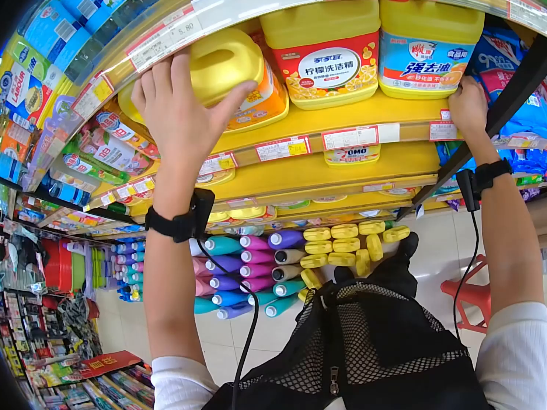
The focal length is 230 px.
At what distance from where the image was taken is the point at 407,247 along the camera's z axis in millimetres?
1150

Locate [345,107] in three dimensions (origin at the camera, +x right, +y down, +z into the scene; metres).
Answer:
(0.113, -0.163, 0.337)

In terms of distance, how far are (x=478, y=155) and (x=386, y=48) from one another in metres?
0.202

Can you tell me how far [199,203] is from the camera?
0.298 meters

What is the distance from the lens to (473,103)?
217mm

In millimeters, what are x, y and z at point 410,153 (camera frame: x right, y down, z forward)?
(383, -152, 546)

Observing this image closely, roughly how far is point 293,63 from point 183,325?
0.377 metres

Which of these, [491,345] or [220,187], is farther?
[220,187]

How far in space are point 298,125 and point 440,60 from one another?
9.79 inches

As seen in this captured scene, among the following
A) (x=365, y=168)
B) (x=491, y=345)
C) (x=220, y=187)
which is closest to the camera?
(x=491, y=345)

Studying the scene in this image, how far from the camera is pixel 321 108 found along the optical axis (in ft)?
1.117

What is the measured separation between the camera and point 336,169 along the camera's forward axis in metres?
0.594

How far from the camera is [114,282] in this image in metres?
1.529

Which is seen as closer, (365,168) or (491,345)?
(491,345)

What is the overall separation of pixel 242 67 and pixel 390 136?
0.253m

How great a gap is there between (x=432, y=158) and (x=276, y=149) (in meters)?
0.460

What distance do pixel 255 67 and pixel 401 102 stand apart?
257 mm

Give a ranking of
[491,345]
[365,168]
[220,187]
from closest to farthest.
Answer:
[491,345]
[365,168]
[220,187]

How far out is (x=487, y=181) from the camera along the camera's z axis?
199 mm

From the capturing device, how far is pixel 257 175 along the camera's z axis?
0.670 m

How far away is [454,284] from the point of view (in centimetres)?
102.5

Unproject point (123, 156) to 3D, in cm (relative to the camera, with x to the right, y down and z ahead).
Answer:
(-32.7, -10.2, 40.0)
